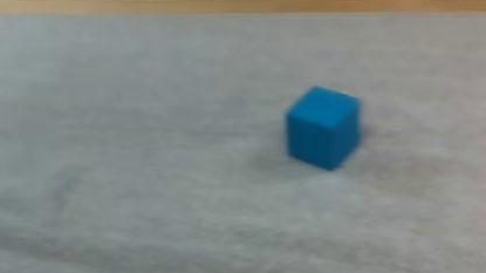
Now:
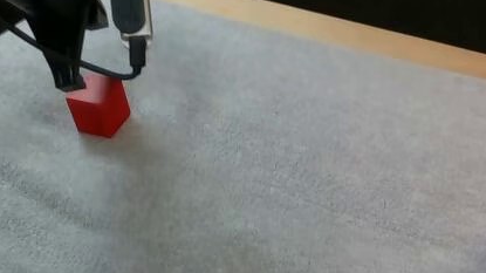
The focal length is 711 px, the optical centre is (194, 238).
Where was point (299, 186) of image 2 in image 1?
[107, 123]
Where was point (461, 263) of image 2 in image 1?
[261, 143]
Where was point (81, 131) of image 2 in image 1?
out of view
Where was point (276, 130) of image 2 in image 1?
[75, 86]
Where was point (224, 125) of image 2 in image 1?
[24, 93]
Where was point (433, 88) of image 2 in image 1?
[205, 28]
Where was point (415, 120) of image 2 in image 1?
[195, 53]
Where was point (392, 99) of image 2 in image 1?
[172, 42]
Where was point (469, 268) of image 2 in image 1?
[267, 146]
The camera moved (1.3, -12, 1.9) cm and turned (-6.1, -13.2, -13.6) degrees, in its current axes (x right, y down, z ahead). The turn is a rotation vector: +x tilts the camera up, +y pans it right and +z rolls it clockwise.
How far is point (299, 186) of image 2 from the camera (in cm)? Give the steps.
Same point in image 1: (107, 123)
Lens distortion: small
Without the rotation = (107, 123) rotated by (6.1, 13.2, 13.6) degrees = (310, 45)
Parallax in y = 45 − 186 = -141 px
Pixels from centre = 45 − 238 = -193 px
Depth = (focal length × move down − pixels from centre × move ahead) ÷ parallax = (711 × (-12) − (-193) × 1.9) ÷ (-141) = (-8532 − (-366.7)) ÷ (-141) = -8165.3 ÷ (-141) = 57.9 cm
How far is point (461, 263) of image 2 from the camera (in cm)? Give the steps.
Same point in image 1: (261, 143)
Lens distortion: small
Without the rotation = (261, 143) rotated by (6.1, 13.2, 13.6) degrees = (467, 98)
Parallax in y = 98 − 263 = -165 px
Pixels from centre = 98 − 238 = -140 px
Depth = (focal length × move down − pixels from centre × move ahead) ÷ parallax = (711 × (-12) − (-140) × 1.9) ÷ (-165) = (-8532 − (-266)) ÷ (-165) = -8266 ÷ (-165) = 50.1 cm
